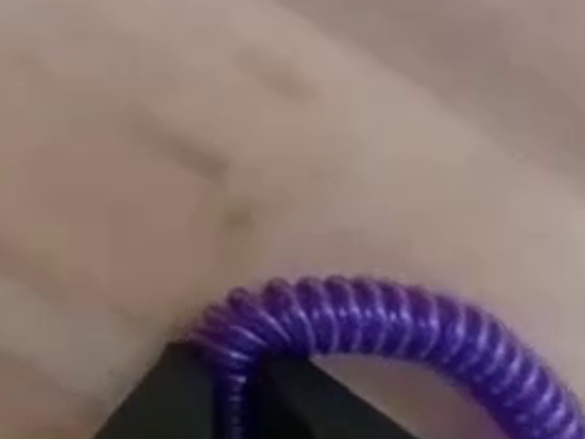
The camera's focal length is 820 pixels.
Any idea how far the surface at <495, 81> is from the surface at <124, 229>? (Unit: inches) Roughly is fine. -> approx. 2 in
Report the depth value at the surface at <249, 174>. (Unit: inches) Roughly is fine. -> approx. 4 in
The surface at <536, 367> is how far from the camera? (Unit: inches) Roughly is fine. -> approx. 4 in
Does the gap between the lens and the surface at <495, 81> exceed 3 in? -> yes
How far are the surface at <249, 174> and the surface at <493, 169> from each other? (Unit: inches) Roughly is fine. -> approx. 1 in
